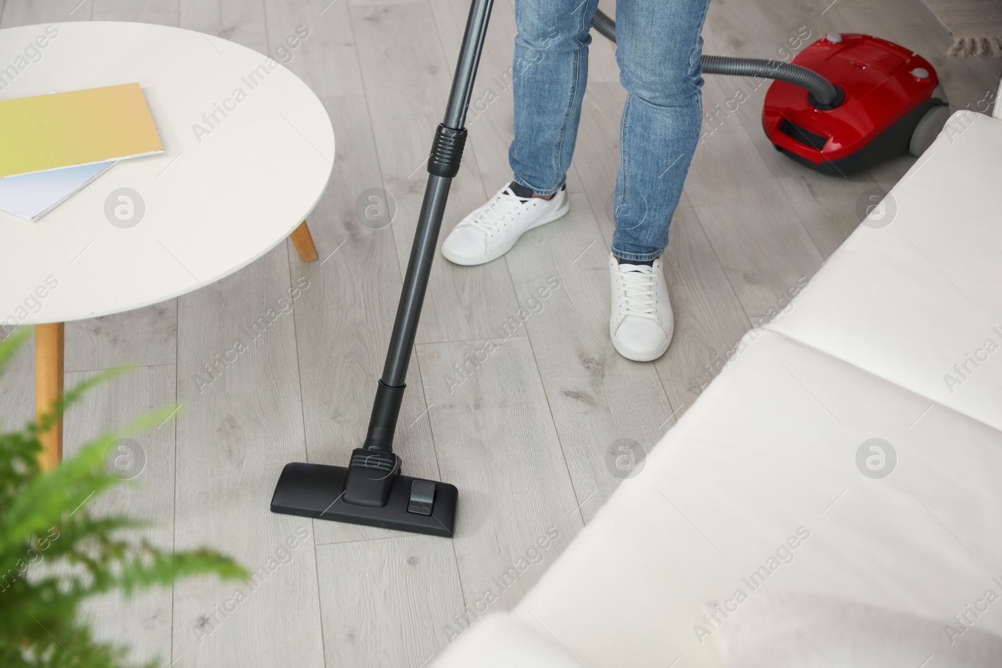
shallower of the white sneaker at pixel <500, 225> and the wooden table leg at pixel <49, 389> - the wooden table leg
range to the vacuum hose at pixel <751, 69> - 8 feet
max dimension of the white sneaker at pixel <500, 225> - 1 foot
